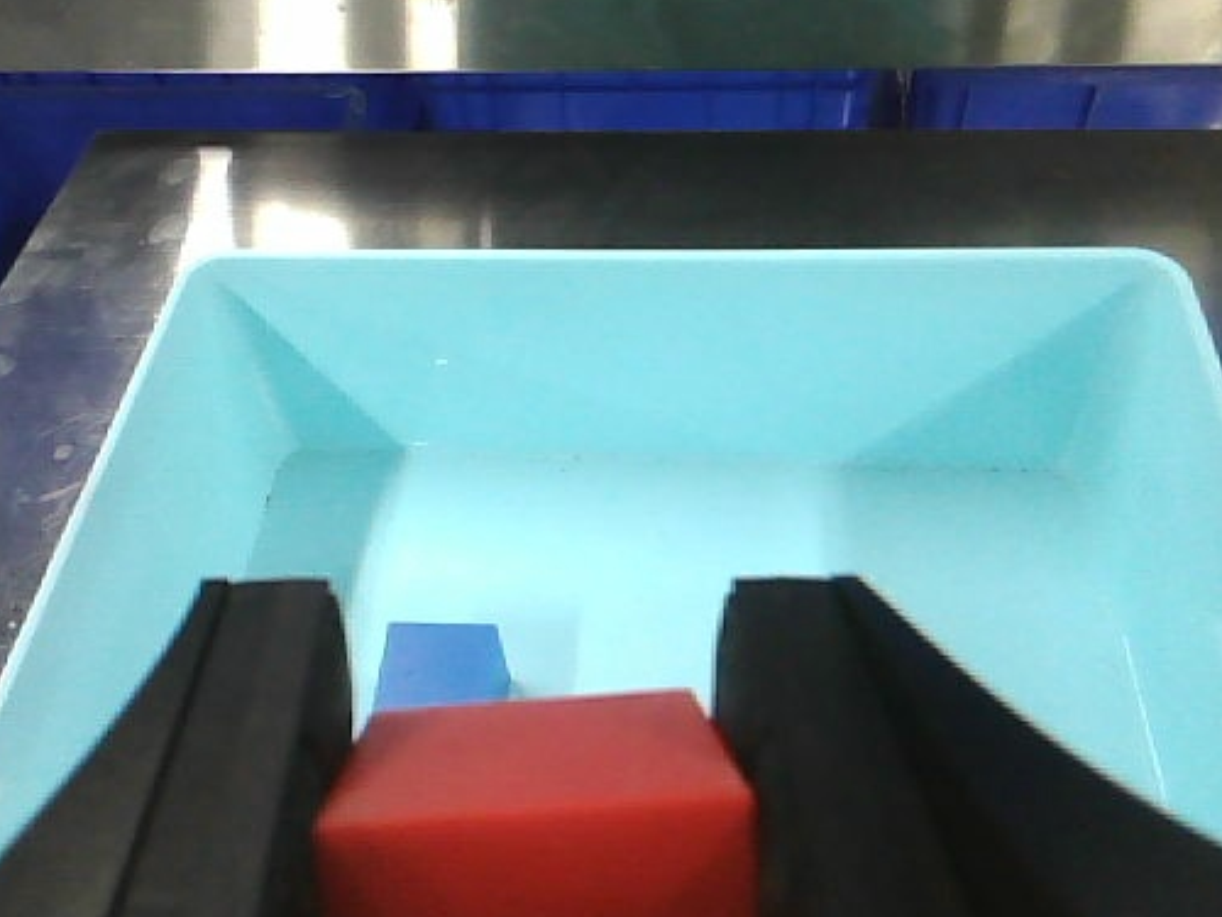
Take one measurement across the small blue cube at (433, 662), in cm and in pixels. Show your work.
Real size ≈ 3.8 cm
Opposite edges: (380, 668), (504, 656)
Apparent size = √((504 - 380)² + (668 - 656)²) = 125 px
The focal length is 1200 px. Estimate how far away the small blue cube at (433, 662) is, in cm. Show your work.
Distance = focal length · real size / apparent size = 1200 · 3.8 / 125 = 36.5 cm
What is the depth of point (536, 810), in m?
0.087
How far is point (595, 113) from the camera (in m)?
1.069
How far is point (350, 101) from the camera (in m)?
1.052
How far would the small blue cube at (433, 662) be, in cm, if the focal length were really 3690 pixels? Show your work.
Distance = focal length · real size / apparent size = 3690 · 3.8 / 125 = 112.2 cm
